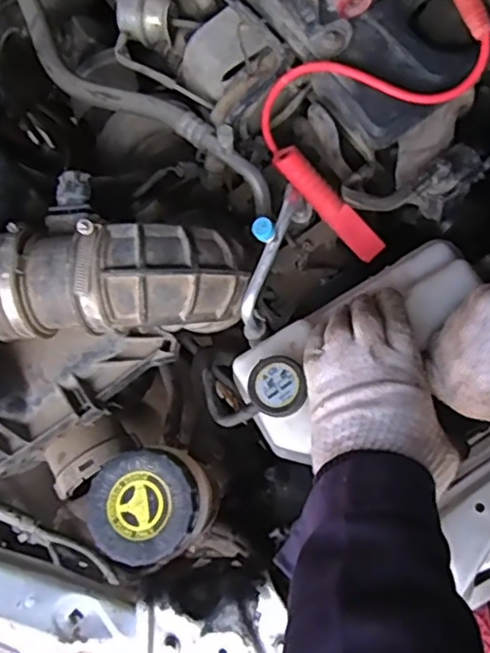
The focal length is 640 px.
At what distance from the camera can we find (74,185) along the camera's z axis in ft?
1.82

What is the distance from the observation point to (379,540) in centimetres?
36.4

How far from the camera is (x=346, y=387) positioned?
19.32 inches

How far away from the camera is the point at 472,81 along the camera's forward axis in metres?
0.54

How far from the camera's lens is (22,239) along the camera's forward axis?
510mm

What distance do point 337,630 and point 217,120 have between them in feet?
1.55

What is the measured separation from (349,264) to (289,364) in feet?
0.57

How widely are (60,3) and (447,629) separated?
0.92 metres

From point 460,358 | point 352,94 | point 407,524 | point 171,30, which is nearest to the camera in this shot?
point 407,524

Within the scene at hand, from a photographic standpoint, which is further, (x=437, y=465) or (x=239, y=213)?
(x=239, y=213)

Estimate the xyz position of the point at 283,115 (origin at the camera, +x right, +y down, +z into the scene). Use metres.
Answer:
(0.040, -0.217, 0.640)

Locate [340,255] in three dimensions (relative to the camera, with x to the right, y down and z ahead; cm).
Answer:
(10.1, -7.5, 65.5)

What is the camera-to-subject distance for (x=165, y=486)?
0.52 meters

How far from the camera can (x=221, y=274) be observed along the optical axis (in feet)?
1.72

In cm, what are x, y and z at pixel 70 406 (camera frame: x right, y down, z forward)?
(-15.3, 6.9, 57.5)

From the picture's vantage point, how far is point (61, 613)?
494 mm

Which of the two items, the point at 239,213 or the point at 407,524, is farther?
the point at 239,213

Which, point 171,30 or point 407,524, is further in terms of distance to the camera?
point 171,30

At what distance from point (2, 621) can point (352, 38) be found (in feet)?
1.82

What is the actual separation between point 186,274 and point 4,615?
28.9cm

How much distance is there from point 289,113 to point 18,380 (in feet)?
1.20

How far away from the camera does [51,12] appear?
2.960 ft

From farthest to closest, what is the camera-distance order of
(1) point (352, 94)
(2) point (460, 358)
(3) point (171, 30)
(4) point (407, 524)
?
(3) point (171, 30), (1) point (352, 94), (2) point (460, 358), (4) point (407, 524)
